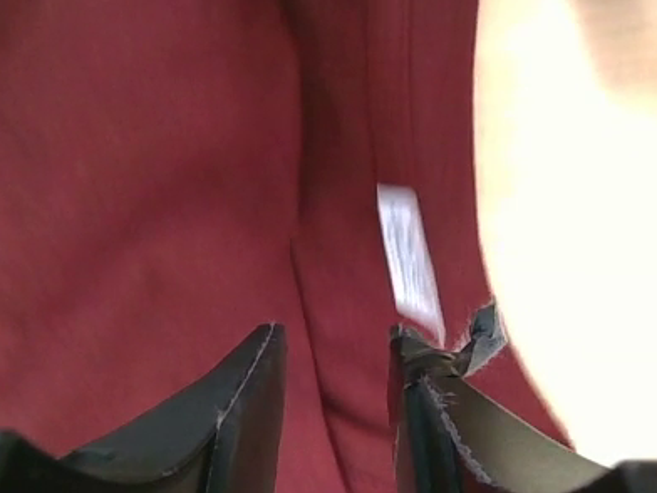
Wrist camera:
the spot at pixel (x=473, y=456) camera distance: 78 mm
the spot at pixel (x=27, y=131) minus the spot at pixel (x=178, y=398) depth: 76 mm
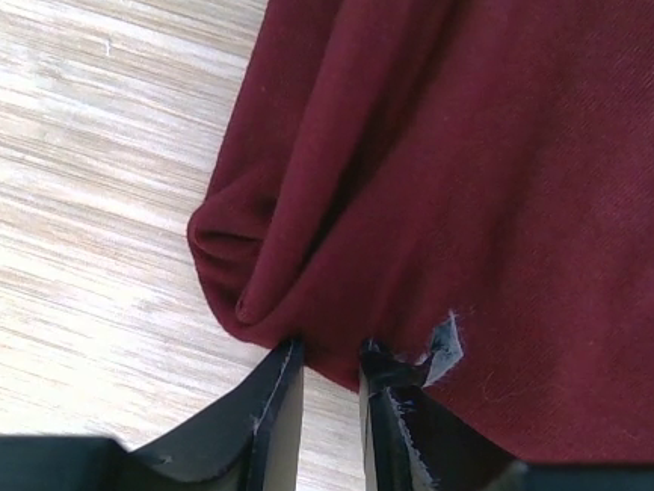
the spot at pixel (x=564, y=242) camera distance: 140 mm
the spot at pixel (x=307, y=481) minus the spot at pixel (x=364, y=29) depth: 33 mm
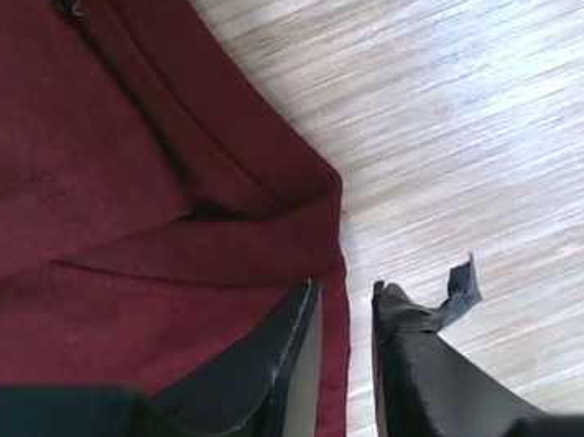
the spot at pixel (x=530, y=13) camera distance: 144 mm
